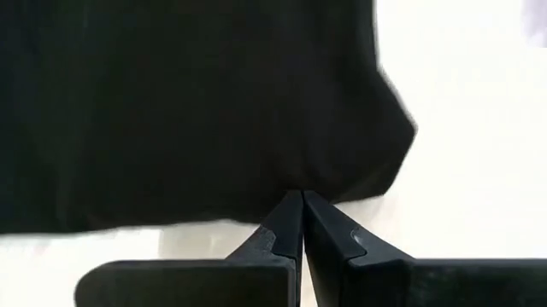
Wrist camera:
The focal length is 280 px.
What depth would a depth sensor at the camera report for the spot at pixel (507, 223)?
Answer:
As far as I can tell, the spot at pixel (507, 223) is 15.0 cm from the camera.
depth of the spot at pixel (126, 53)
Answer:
The depth of the spot at pixel (126, 53) is 12.9 cm.
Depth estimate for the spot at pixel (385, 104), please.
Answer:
The spot at pixel (385, 104) sits 14.2 cm from the camera.
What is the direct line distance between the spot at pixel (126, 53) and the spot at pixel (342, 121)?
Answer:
The distance of the spot at pixel (126, 53) from the spot at pixel (342, 121) is about 10.8 cm.
